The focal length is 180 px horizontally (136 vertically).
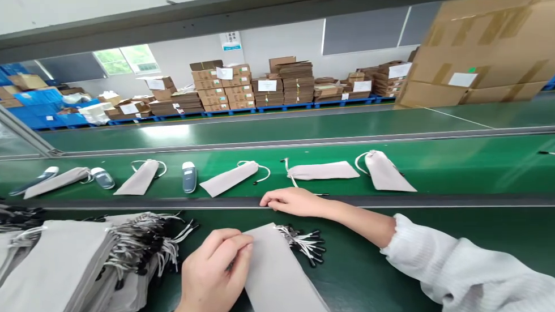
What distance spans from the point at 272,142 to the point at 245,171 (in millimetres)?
372

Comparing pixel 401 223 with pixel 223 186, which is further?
pixel 223 186

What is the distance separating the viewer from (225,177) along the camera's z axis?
0.493 meters

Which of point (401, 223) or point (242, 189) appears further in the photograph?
point (242, 189)

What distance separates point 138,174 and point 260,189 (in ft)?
1.296

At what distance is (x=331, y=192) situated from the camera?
1.501 feet

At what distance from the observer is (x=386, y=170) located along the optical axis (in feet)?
1.622

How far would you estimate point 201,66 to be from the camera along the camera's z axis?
114.72 inches

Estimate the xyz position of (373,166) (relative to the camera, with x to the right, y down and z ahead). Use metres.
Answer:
(0.251, 0.038, 0.515)

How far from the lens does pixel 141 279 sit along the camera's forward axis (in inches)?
9.57

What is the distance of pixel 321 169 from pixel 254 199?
21.1 centimetres

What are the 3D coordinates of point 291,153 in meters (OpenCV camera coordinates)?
(0.048, -0.010, 0.677)

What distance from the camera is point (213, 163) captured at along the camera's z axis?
2.033 feet

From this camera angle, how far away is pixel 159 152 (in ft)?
2.249

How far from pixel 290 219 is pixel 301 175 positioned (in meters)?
0.162

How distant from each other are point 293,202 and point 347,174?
8.44 inches

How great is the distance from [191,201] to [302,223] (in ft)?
0.912

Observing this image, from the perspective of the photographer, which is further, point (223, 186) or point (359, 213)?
point (223, 186)

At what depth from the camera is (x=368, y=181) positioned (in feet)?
1.589

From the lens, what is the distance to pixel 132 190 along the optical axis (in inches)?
18.60

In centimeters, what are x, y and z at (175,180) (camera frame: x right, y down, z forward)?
(-32.7, 10.4, 53.7)
